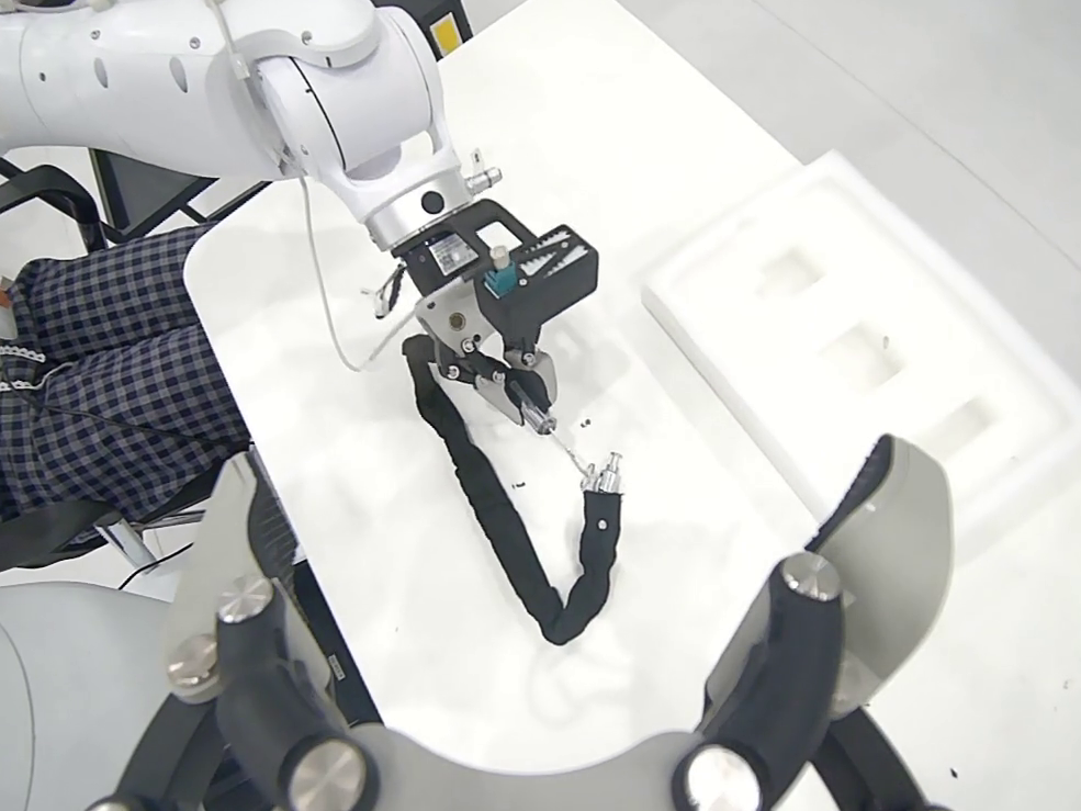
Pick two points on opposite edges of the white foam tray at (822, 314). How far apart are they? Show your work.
True size: about 33.7 cm
Edge pixels: (725, 217), (1010, 518)
Apparent size = sqrt((1010 - 725)^2 + (518 - 217)^2) = 415 px
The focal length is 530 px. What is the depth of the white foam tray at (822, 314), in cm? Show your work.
Distance = focal length * true size / apparent size = 530 * 33.7 / 415 = 43.0 cm
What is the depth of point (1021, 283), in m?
1.018
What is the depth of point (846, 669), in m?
0.078
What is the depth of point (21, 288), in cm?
69.7
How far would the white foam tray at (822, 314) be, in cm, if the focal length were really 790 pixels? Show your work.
Distance = focal length * true size / apparent size = 790 * 33.7 / 415 = 64.2 cm
